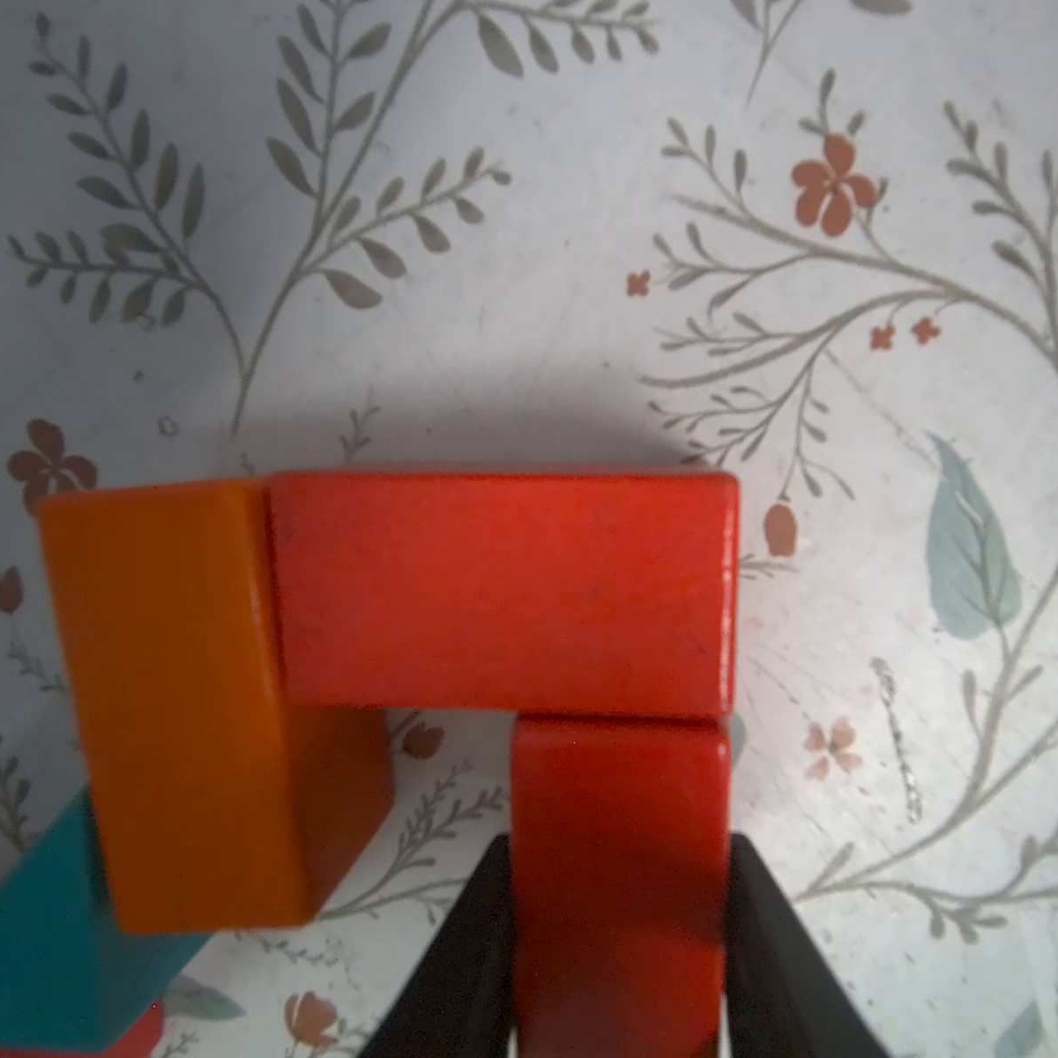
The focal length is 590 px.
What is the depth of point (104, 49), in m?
0.10
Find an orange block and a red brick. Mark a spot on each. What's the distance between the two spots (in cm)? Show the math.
Orange block: pixel (173, 688), depth: about 7.9 cm
Red brick: pixel (503, 585), depth: about 7.4 cm
Difference in the image plane: about 4.7 cm
Depth difference = 7.9 - 7.4 = 0.5 cm
Distance = sqrt(difference in the image plane^2 + depth difference^2) = sqrt(4.7^2 + 0.5^2) = 4.7 cm
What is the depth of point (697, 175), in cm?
9.3
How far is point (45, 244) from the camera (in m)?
0.10
